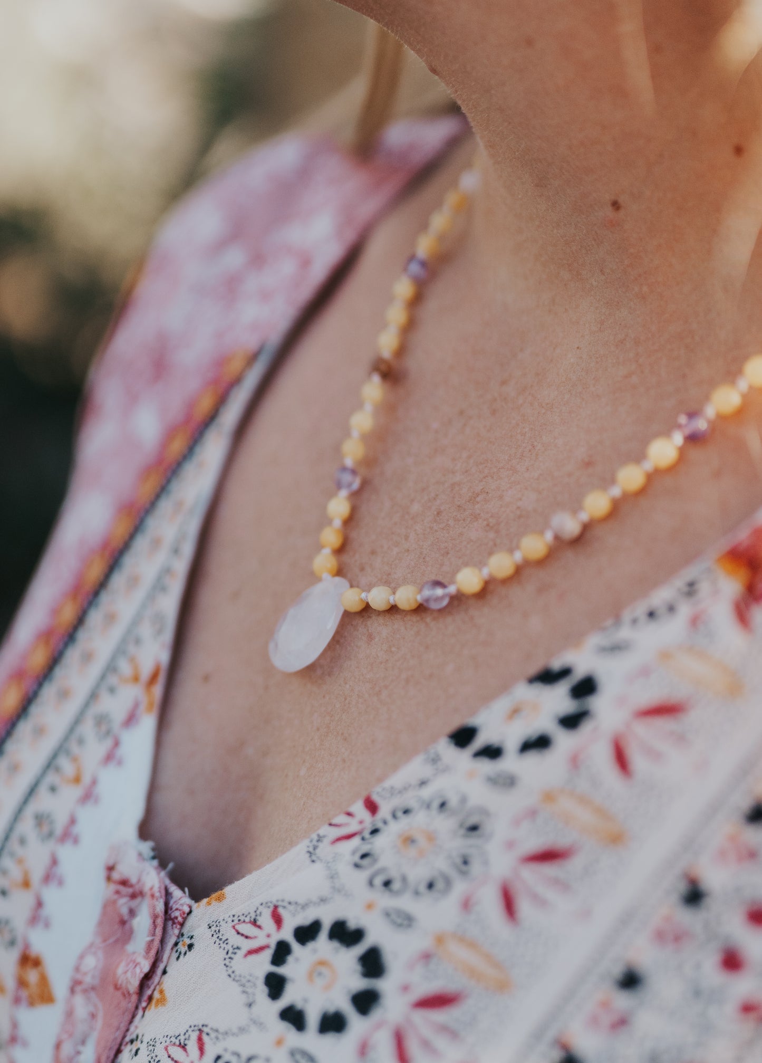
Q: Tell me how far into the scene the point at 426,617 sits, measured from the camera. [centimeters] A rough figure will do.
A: around 24 centimeters
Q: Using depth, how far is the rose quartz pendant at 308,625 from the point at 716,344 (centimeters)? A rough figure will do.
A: around 11 centimeters
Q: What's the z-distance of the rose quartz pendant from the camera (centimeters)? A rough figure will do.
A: around 25 centimeters
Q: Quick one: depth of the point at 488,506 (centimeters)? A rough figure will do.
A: around 24 centimeters
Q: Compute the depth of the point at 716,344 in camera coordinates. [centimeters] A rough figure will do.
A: around 22 centimeters
